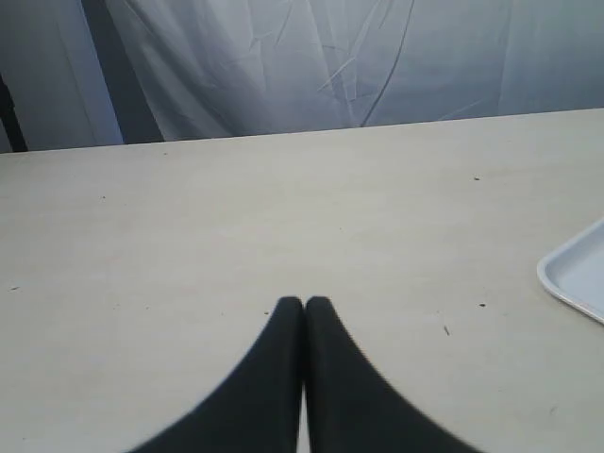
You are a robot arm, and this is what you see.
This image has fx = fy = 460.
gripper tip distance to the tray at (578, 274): 14.1 inches
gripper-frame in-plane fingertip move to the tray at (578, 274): 9.0 inches right, 4.7 inches down
